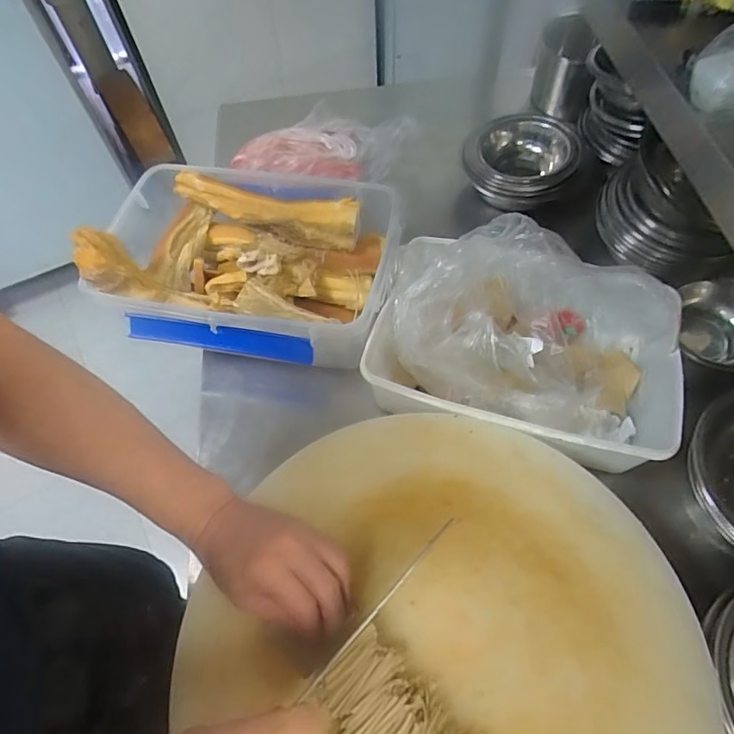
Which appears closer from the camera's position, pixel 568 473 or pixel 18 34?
pixel 568 473

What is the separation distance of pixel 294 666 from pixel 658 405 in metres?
0.435

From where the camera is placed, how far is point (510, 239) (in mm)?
505

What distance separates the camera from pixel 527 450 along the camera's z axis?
1.561ft

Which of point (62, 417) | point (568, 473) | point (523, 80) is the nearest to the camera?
point (62, 417)

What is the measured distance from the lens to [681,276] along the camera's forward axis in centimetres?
62.2

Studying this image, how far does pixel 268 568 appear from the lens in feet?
1.240

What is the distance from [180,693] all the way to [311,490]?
0.625 feet

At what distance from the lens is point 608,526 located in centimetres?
44.3

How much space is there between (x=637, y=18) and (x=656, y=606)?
542 mm

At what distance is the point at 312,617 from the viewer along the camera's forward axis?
15.44 inches

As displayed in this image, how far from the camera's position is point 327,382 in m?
0.626

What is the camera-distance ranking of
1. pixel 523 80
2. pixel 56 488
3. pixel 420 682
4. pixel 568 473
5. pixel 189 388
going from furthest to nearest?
pixel 189 388 > pixel 523 80 > pixel 56 488 > pixel 568 473 > pixel 420 682

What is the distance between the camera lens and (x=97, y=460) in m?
0.372

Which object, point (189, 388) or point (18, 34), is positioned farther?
point (189, 388)

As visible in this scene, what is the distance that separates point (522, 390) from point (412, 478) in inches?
5.95

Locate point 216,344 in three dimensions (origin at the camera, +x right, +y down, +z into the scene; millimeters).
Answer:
(-177, -27, 579)

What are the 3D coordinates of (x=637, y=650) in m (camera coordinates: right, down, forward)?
(0.215, 0.226, 0.392)

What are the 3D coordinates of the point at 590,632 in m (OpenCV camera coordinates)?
(0.183, 0.217, 0.403)

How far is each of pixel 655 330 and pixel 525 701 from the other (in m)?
0.405

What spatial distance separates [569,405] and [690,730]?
0.931ft

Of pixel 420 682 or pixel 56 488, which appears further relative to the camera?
pixel 56 488

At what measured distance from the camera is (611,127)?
2.360 ft
